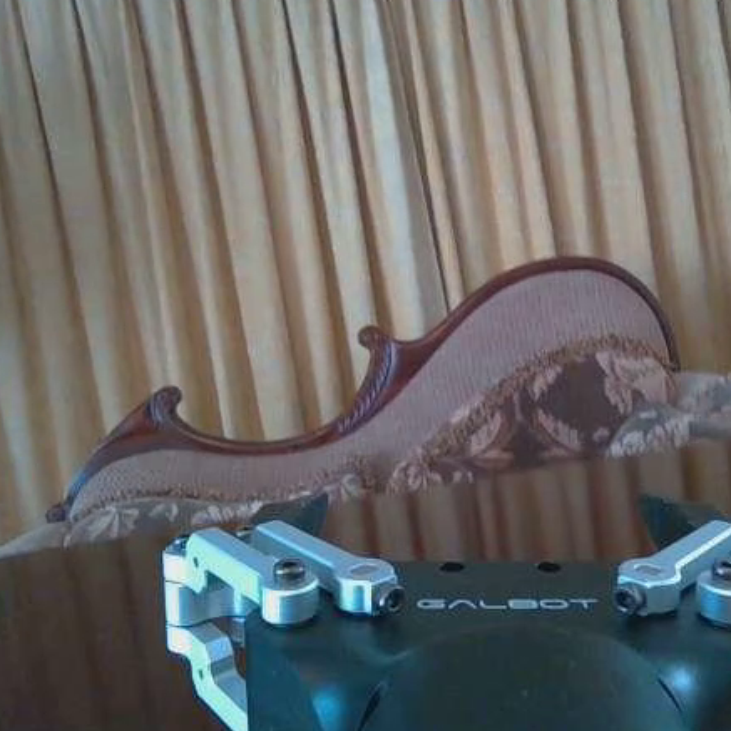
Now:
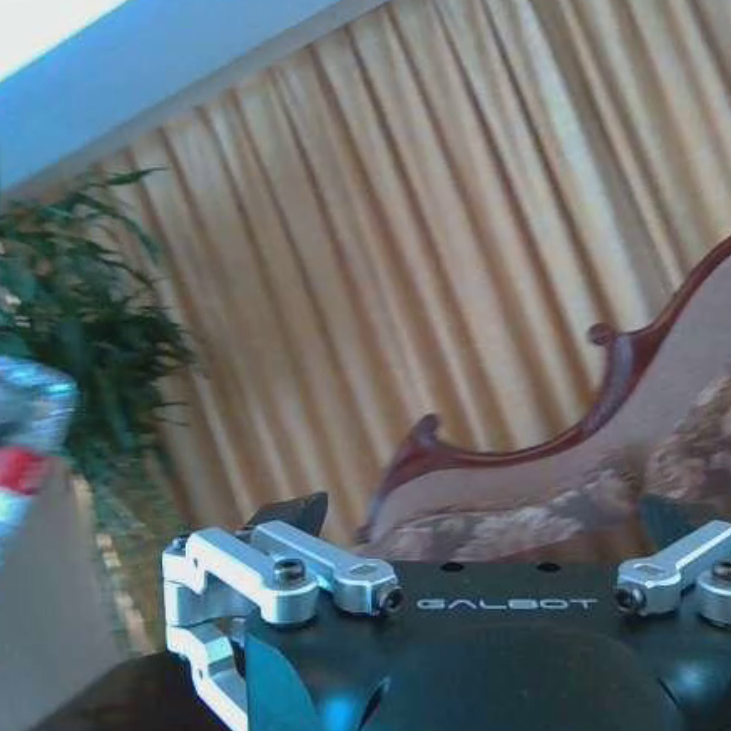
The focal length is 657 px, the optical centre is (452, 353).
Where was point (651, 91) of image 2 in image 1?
[470, 119]
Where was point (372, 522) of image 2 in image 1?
[70, 499]
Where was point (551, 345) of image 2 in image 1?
[322, 343]
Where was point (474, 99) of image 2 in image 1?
[296, 72]
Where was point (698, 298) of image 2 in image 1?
[472, 321]
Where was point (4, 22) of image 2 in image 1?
out of view
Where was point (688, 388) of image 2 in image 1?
[444, 406]
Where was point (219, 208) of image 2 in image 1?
out of view
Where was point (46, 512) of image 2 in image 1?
out of view
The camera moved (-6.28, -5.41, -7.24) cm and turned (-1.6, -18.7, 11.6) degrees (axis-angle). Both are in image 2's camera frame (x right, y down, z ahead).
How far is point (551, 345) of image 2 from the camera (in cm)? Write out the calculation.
In image 1: (322, 343)
Lens distortion: small
Without the rotation = (322, 343) rotated by (1.6, 18.7, -11.6) degrees = (536, 329)
Parallax in y = 329 - 345 = -16 px
Pixels from centre = 329 - 353 = -24 px
Depth = (focal length × move down - pixels from centre × move ahead) / parallax = (657 × (-5.41) - (-24) × (-7.24)) / (-16) = (-3554.37 - 173.76) / (-16) = -3728.13 / (-16) = 233.0 cm
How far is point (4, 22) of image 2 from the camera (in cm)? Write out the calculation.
In image 1: out of view, so can't triangulate
Depth ≈ 184.5 cm
